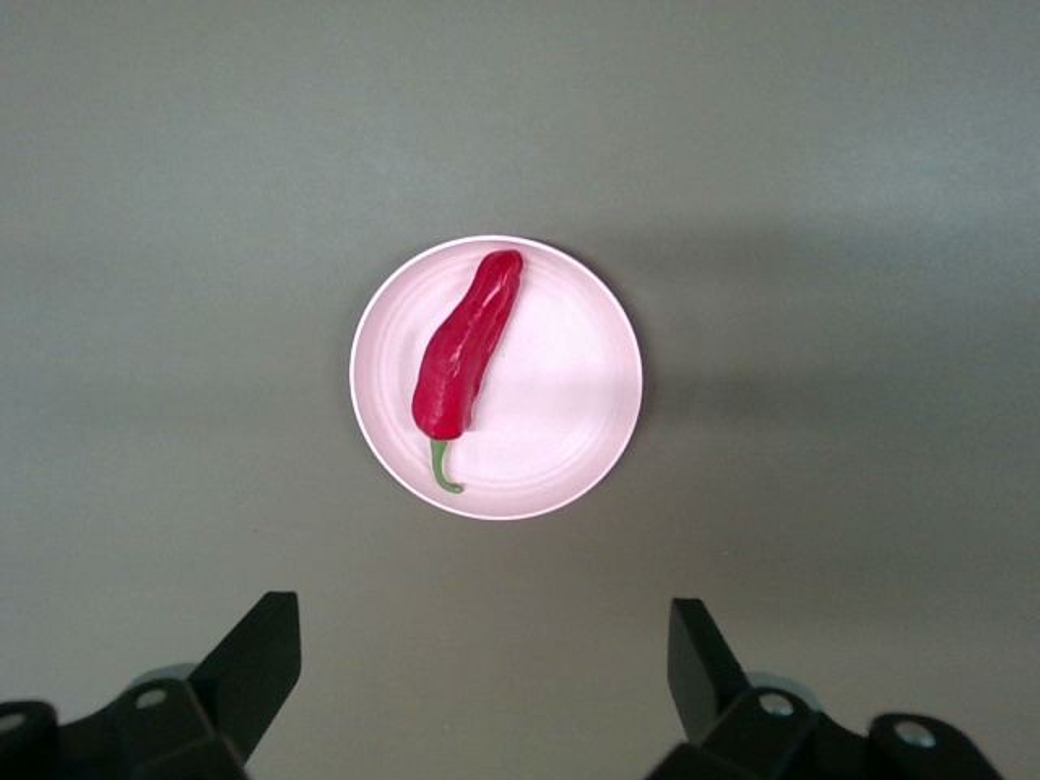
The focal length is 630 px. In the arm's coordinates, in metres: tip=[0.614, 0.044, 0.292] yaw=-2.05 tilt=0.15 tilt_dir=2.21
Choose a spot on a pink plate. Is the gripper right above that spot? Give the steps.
Pink plate: at (558, 405)
Going straight down, the gripper lands at: (537, 392)
Gap right in the picture ≈ 0.014 m
Gap up in the picture ≈ -0.010 m
Picture right, in the arm's axes = (cos(yaw), sin(yaw)) = (cos(-2.05), sin(-2.05)) = (-0.461, -0.887)
Picture up, in the arm's axes = (-sin(yaw), cos(yaw)) = (0.887, -0.461)
Move = gap right × picture right + gap up × picture up = 0.014 × (-0.461, -0.887) + (-0.010) × (0.887, -0.461) = (-0.015, -0.008) m
Target = tip + move = (0.614, 0.044) + (-0.015, -0.008) = (0.599, 0.036) m
Length of the move = √((-0.015)² + (-0.008)²) = 0.017 m
Lined up (within 0.02 m)? 0.017 < 0.02, so yes
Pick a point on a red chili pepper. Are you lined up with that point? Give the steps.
Red chili pepper: at (460, 350)
Going straight down, the gripper lands at: (537, 392)
Gap right in the picture ≈ -0.046 m
Gap up in the picture ≈ 0.037 m
Picture right, in the arm's axes = (cos(yaw), sin(yaw)) = (cos(-2.05), sin(-2.05)) = (-0.461, -0.887)
Picture up, in the arm's axes = (-sin(yaw), cos(yaw)) = (0.887, -0.461)
Move = gap right × picture right + gap up × picture up = -0.046 × (-0.461, -0.887) + 0.037 × (0.887, -0.461) = (0.054, 0.024) m
Target = tip + move = (0.614, 0.044) + (0.054, 0.024) = (0.668, 0.068) m
Length of the move = √(0.054² + 0.024²) = 0.059 m
Lined up (within 0.02 m)? 0.059 ≥ 0.02, so no
